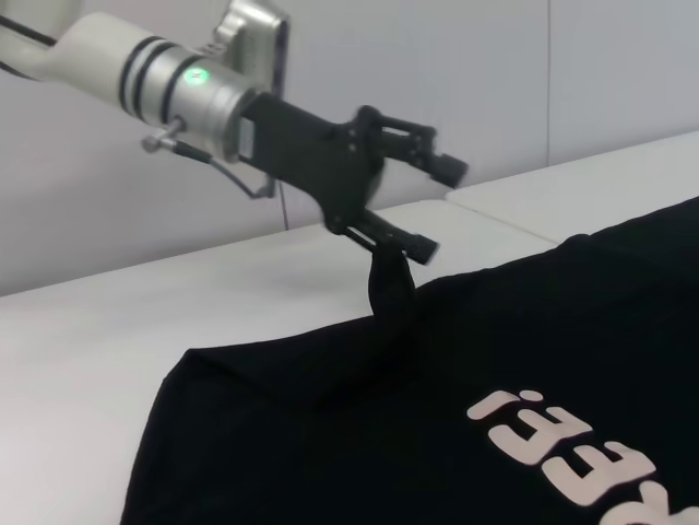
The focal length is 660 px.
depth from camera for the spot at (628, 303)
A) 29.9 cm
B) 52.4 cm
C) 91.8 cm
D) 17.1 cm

B

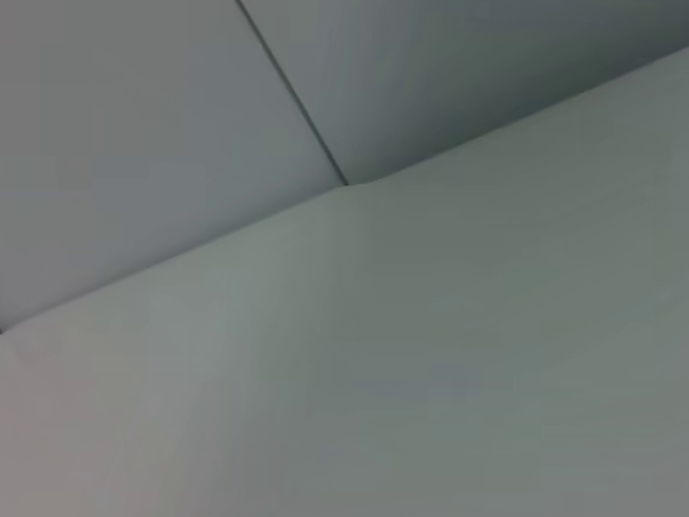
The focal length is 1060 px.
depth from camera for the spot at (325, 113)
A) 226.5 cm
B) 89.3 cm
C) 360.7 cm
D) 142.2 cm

B

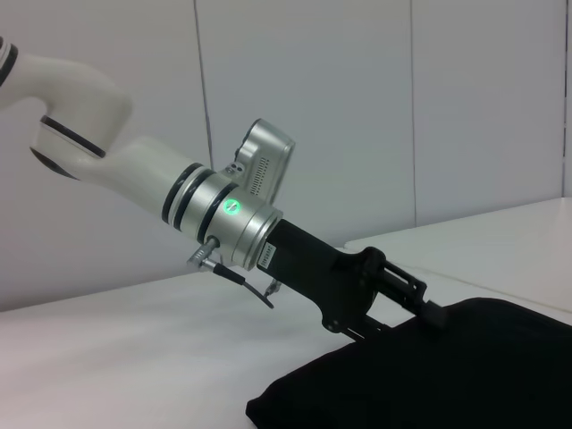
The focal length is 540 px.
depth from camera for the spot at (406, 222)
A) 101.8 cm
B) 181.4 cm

A

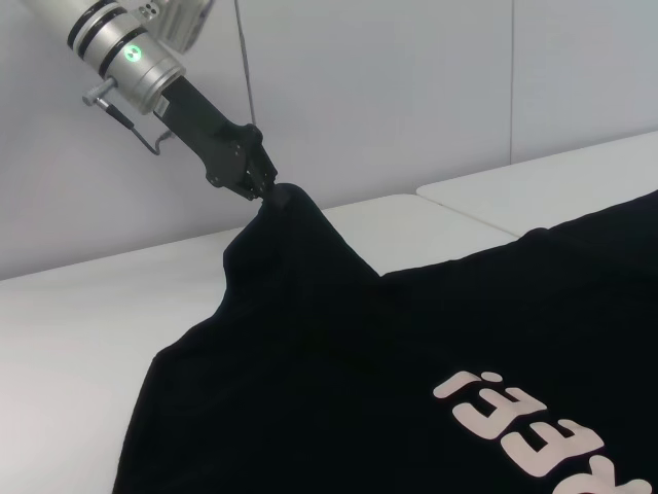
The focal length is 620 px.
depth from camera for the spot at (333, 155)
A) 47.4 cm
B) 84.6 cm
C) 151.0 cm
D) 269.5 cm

B

